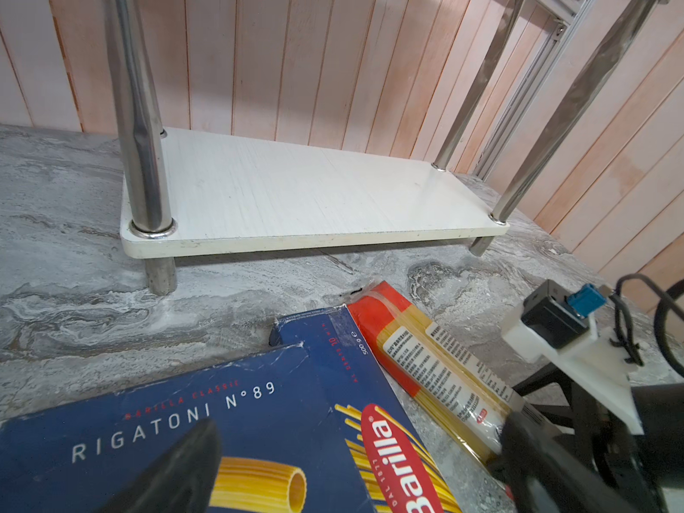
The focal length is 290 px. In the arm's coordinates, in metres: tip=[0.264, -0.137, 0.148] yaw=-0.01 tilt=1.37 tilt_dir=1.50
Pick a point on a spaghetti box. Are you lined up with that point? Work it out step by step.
Spaghetti box: pixel (404, 480)
Going straight down, the gripper lands at: (314, 503)
Offset right in the picture: about 0.060 m
Offset up in the picture: about 0.021 m
Picture right, in the arm's axes = (cos(yaw), sin(yaw)) = (cos(-0.01), sin(-0.01)) = (1.000, -0.010)
Picture up, in the arm's axes = (-sin(yaw), cos(yaw)) = (0.010, 1.000)
Move = offset right * picture right + offset up * picture up = 0.060 * (1.000, -0.010) + 0.021 * (0.010, 1.000) = (0.060, 0.020) m
Target = tip + move = (0.264, -0.137) + (0.060, 0.020) = (0.324, -0.117) m
Distance to move = sqrt(0.060^2 + 0.020^2) = 0.063 m
Lined up (within 0.02 m)? 0.063 >= 0.02, so no
